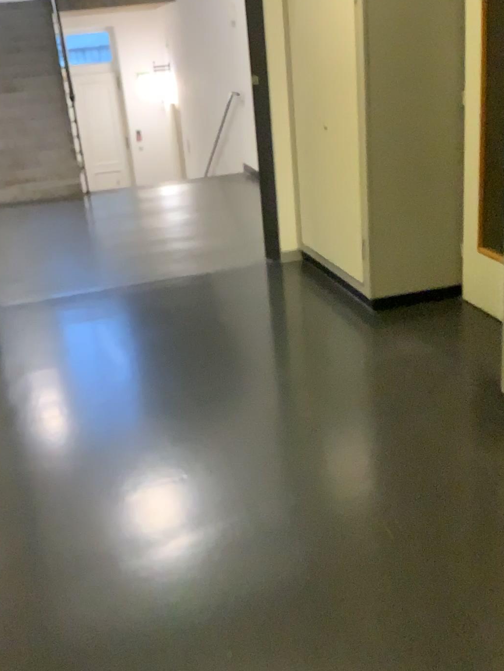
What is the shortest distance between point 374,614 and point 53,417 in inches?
71.1

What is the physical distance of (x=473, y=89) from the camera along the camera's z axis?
382 centimetres

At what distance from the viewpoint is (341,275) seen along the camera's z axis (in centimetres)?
462

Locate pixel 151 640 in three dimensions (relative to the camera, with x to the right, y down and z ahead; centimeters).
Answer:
(-26, 80, 206)

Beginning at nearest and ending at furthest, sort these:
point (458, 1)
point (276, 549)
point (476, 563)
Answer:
point (476, 563) → point (276, 549) → point (458, 1)

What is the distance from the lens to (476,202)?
13.0 ft

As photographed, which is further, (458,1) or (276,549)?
(458,1)

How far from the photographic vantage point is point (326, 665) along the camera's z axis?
6.30 ft

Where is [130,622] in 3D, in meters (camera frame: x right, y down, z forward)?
(-0.33, 0.78, 2.13)

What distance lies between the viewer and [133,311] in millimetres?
4585

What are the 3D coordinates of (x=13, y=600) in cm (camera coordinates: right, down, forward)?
(-69, 76, 225)

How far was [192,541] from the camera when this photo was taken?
8.02ft

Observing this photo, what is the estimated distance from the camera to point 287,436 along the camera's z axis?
3.04 meters

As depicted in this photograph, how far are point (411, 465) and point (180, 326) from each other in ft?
6.13

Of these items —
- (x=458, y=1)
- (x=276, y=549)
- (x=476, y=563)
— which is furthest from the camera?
(x=458, y=1)

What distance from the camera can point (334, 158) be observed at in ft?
14.2

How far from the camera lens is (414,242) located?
4.14 meters

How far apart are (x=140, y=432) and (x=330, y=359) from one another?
1025 millimetres

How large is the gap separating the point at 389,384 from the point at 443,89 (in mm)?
1567

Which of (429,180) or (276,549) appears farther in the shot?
(429,180)

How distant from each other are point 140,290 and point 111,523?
2581 mm

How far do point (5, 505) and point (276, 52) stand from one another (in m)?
3.36
